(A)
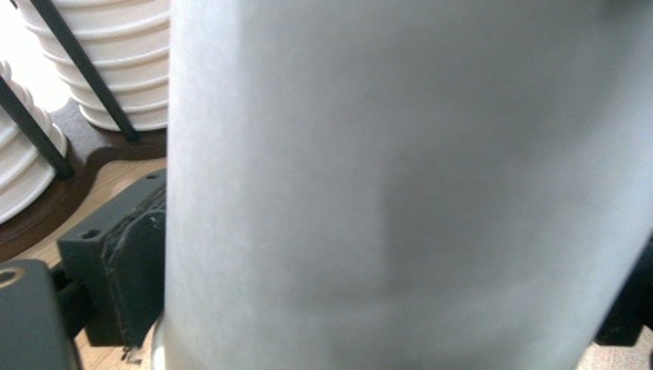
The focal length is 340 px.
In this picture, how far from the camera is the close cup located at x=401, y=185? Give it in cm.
around 4.7 cm
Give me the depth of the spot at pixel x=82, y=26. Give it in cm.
around 14.6 cm
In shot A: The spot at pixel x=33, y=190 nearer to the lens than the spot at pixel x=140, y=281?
no
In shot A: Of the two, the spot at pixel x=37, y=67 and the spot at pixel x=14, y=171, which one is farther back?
the spot at pixel x=37, y=67
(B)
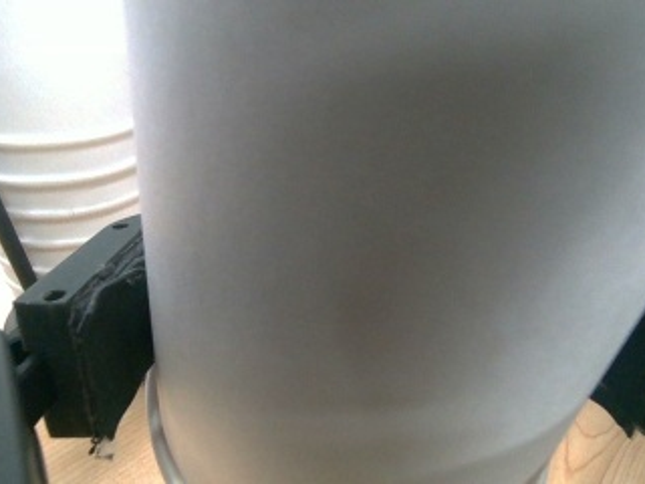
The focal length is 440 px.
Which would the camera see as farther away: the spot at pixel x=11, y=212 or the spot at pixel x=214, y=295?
the spot at pixel x=11, y=212
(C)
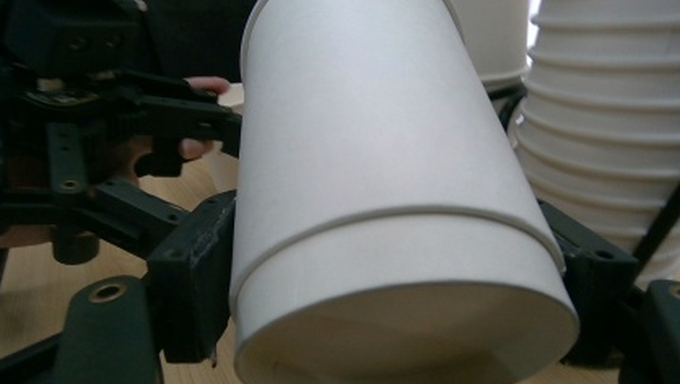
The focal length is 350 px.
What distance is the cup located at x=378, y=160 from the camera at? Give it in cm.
around 5.6 cm
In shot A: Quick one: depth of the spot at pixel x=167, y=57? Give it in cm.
around 17.2 cm
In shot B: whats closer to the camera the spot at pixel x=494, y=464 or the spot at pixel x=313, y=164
the spot at pixel x=313, y=164
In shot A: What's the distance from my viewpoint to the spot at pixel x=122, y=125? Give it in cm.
around 18.2 cm
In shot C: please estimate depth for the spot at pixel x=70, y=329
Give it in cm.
around 5.1 cm
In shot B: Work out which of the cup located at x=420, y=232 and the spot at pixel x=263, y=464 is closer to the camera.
the cup located at x=420, y=232
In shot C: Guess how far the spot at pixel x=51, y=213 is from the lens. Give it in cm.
around 12.0 cm
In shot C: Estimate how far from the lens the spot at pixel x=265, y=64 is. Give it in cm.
around 8.4 cm
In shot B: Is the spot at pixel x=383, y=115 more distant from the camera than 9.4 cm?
no
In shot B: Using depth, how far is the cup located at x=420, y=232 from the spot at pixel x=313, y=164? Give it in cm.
around 1.3 cm
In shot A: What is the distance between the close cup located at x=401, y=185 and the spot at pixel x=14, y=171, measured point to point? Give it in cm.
around 18.3 cm
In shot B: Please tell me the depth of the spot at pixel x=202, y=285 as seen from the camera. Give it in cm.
around 5.6 cm
